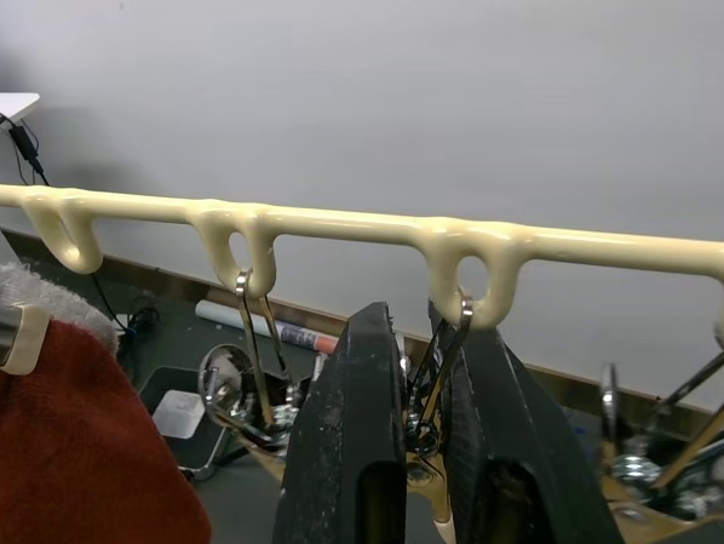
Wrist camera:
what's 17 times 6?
it's 102
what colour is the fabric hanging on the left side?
it's a rusty red-brown, with a bit of pale grey fabric behind it.
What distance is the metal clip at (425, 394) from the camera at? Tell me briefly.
About 8.6 centimetres.
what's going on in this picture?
a dark two-fingered gripper is reaching toward a horizontal rail with loops that have metal clips hanging from them, with a plain wall behind and some clutter on the floor.
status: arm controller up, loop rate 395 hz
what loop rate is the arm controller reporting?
395 hz
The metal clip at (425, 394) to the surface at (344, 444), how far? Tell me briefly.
Roughly 2.7 centimetres in a straight line.
